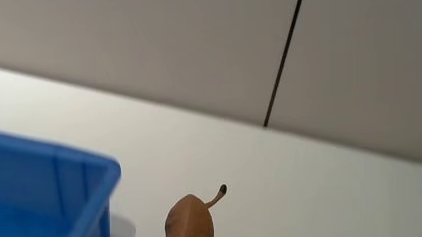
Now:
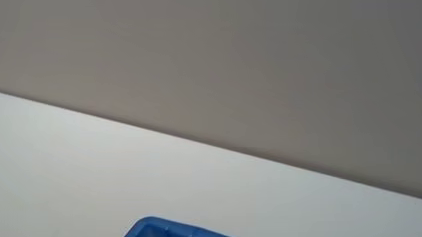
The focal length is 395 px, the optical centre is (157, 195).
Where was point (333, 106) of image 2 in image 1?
[126, 25]
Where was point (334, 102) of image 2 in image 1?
[126, 21]
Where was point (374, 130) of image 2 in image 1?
[163, 50]
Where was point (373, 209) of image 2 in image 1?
[166, 125]
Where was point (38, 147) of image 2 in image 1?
out of view
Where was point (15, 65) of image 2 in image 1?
out of view
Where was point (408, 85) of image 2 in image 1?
[184, 2]
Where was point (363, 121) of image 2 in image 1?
[153, 41]
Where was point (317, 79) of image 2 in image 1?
out of view
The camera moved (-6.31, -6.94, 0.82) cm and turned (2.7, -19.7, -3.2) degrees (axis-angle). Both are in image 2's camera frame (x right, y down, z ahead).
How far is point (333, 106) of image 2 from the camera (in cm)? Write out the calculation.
Same point in image 1: (126, 25)
Lens distortion: small
Without the rotation = (126, 25) rotated by (-2.7, 19.7, 3.2) degrees = (273, 43)
Shift in y = 43 - 106 = -63 px
Pixels from centre = 43 - 195 = -152 px
Depth = (focal length * move down - pixels from centre * move ahead) / shift = (395 * (-6.94) - (-152) * 0.82) / (-63) = (-2741.3 - (-124.64)) / (-63) = -2616.66 / (-63) = 41.5 cm
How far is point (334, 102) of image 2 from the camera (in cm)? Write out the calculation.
Same point in image 1: (126, 21)
Lens distortion: small
Without the rotation = (126, 21) rotated by (-2.7, 19.7, 3.2) degrees = (273, 39)
Shift in y = 39 - 102 = -63 px
Pixels from centre = 39 - 195 = -156 px
Depth = (focal length * move down - pixels from centre * move ahead) / shift = (395 * (-6.94) - (-156) * 0.82) / (-63) = (-2741.3 - (-127.92)) / (-63) = -2613.38 / (-63) = 41.5 cm
